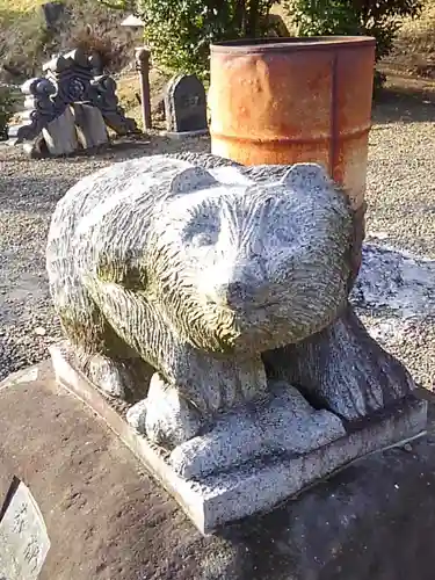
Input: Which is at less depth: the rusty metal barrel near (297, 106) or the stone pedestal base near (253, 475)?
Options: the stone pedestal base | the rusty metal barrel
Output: the stone pedestal base
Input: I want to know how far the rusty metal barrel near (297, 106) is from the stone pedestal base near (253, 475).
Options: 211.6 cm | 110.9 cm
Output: 211.6 cm
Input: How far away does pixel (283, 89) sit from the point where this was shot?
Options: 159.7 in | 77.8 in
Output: 159.7 in
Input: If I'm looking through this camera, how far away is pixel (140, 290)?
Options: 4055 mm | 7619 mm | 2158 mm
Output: 2158 mm
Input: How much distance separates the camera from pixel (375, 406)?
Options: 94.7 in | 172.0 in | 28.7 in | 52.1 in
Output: 94.7 in
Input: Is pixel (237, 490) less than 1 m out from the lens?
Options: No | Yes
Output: No
